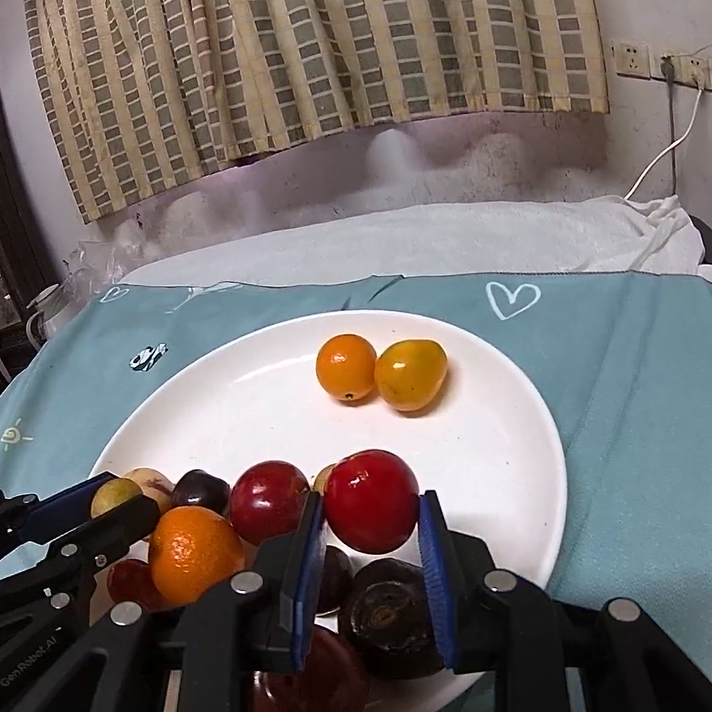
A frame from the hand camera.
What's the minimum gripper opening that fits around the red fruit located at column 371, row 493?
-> 27 mm.
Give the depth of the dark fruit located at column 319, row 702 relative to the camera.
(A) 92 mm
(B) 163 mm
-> (A) 92 mm
